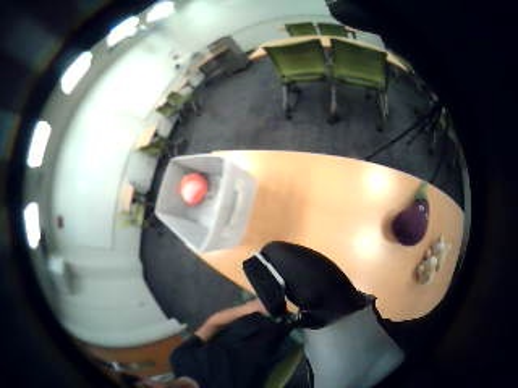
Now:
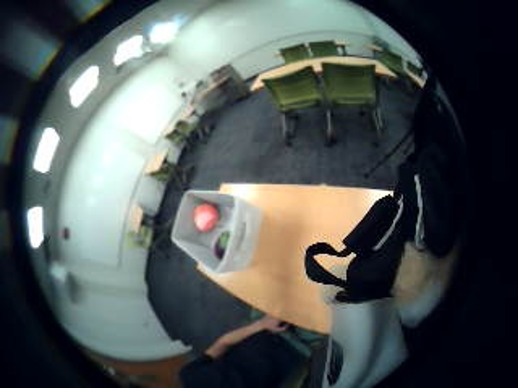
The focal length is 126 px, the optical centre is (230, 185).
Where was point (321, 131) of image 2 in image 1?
[324, 108]
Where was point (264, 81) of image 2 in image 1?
[266, 49]
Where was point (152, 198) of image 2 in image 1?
[143, 174]
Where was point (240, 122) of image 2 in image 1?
[237, 94]
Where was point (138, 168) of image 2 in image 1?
[128, 145]
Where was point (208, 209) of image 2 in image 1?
[196, 179]
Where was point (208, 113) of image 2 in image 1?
[202, 85]
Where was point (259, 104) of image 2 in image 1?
[259, 76]
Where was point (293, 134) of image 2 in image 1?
[294, 109]
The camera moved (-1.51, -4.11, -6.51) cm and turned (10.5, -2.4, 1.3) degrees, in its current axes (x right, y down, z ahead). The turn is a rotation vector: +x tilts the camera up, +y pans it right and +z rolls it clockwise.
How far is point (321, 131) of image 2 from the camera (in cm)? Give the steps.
Match in image 1: (324, 108)
Lens distortion: too large to triangulate
Estimated depth ≈ 118.8 cm
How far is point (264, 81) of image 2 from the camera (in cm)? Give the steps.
Match in image 1: (266, 49)
Lens distortion: too large to triangulate
Estimated depth ≈ 91.1 cm
